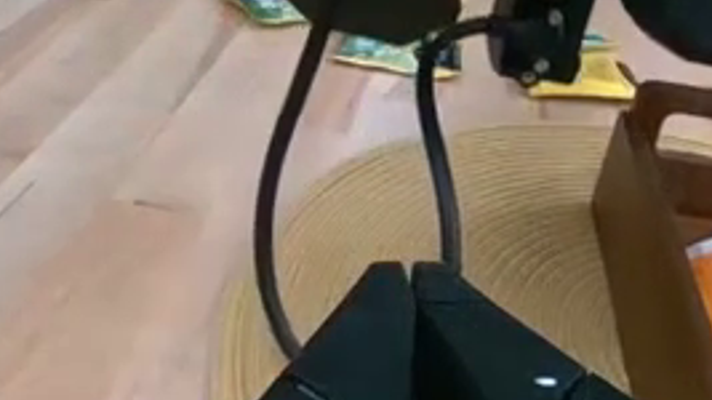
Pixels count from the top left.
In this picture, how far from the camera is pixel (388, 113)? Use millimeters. 459mm
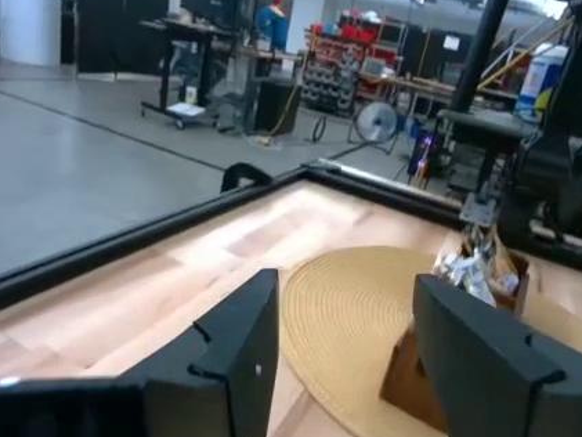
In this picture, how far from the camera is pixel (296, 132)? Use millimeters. 3830mm
